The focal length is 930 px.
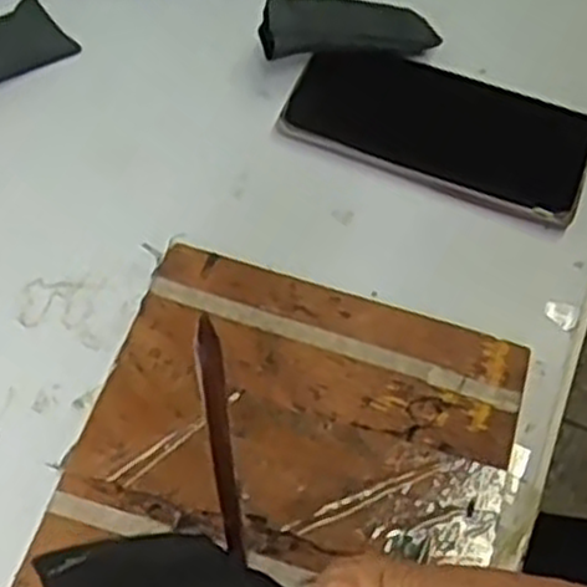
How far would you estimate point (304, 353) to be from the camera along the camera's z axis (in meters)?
0.421

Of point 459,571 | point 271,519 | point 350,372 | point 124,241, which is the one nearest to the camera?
point 459,571

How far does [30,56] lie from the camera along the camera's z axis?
0.512 m

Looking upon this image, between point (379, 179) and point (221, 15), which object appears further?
point (221, 15)

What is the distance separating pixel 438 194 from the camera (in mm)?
481

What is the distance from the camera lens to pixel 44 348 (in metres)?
0.427

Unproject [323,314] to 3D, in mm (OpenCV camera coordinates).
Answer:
(14, 10, 431)

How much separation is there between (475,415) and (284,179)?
6.34 inches

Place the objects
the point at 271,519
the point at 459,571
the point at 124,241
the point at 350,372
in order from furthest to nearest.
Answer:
the point at 124,241 > the point at 350,372 > the point at 271,519 > the point at 459,571

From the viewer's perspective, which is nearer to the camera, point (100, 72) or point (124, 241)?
point (124, 241)

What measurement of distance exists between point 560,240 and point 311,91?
15.2cm

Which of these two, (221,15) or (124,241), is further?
(221,15)

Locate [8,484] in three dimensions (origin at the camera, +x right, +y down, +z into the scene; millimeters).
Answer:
(-120, 81, 393)

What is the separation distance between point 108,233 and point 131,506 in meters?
0.148

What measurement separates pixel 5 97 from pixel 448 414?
11.40 inches

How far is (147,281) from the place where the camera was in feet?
1.465

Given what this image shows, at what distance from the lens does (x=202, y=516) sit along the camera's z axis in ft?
1.231

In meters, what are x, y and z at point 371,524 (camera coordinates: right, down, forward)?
(0.032, 0.095, 0.380)

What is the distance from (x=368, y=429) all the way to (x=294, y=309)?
68mm

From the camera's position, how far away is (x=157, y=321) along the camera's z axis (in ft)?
1.391

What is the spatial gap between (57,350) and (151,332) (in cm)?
4.5

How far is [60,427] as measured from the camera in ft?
1.338

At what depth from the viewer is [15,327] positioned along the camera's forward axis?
0.432m
